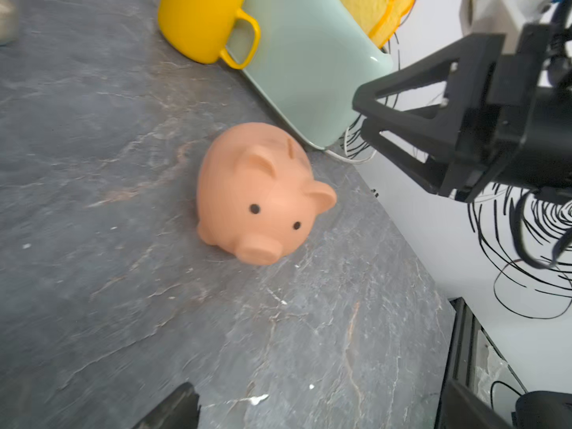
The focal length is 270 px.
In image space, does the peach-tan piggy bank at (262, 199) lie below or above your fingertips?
above
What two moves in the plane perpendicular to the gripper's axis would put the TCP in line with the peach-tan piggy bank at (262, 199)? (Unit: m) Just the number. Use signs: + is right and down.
[-0.041, -0.025]
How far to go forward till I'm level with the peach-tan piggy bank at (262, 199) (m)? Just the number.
0.122
